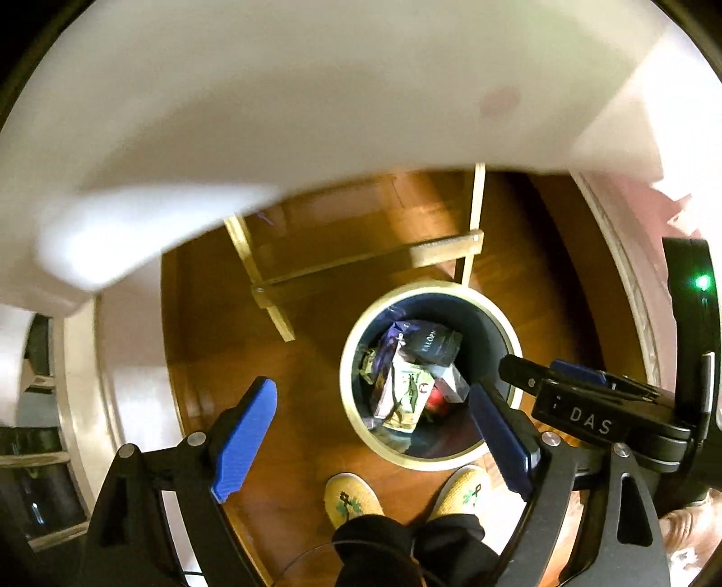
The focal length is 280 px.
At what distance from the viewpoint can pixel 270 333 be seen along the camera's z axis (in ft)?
1.993

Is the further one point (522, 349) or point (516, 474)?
point (522, 349)

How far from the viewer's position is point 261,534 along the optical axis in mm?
464

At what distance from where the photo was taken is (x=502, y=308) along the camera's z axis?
24.58 inches

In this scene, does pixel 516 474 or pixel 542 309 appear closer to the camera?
pixel 516 474

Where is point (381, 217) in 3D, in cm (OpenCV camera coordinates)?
(4.0, -23.0, 69.1)

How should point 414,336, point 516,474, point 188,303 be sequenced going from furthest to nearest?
point 188,303
point 414,336
point 516,474

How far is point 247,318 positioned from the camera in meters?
0.615

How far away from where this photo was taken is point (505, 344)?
13.95 inches

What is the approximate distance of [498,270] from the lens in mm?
650

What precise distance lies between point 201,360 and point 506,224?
34.72 inches

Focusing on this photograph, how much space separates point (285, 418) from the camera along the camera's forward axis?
1.829 feet

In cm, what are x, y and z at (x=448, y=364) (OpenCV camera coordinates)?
(13.5, 9.5, 43.7)

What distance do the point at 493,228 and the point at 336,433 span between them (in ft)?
2.141

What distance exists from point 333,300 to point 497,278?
411 millimetres

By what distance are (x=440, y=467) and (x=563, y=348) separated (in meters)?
0.522

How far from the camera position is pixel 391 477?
1.730 feet
